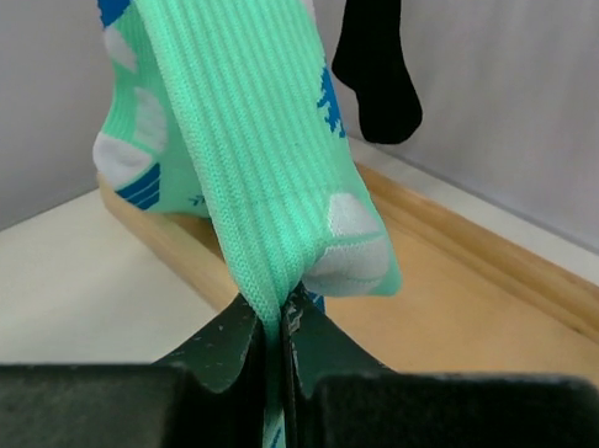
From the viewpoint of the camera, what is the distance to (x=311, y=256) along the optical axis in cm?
12.1

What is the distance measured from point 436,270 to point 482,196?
18.3 centimetres

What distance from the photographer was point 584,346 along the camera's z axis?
0.435 metres

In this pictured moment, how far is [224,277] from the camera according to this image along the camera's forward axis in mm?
419

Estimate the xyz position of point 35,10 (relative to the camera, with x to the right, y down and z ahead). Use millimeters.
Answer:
(-297, -240, 524)

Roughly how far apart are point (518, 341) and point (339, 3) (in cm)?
49.9

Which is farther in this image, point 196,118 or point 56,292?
point 56,292

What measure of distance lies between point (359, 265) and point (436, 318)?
0.343 metres

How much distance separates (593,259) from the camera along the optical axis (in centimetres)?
53.3

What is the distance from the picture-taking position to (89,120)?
2.072 ft

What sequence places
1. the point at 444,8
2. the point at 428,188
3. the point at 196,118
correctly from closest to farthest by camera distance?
the point at 196,118 → the point at 444,8 → the point at 428,188

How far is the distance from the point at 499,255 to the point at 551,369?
112 mm

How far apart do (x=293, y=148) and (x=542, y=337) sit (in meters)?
0.404

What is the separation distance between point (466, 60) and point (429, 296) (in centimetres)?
29.6

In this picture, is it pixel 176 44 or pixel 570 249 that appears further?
pixel 570 249

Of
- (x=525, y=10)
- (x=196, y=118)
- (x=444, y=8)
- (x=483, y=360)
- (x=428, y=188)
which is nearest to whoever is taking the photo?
(x=196, y=118)

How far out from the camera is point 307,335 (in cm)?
9.3

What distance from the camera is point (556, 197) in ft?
1.886

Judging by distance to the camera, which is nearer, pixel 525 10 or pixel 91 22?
pixel 525 10

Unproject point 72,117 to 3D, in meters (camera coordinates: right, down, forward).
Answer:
(-0.296, -0.139, 0.614)

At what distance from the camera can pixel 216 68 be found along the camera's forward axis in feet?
0.385

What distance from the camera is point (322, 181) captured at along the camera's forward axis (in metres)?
0.128

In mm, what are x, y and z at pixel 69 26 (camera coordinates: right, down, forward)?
(-274, -236, 558)
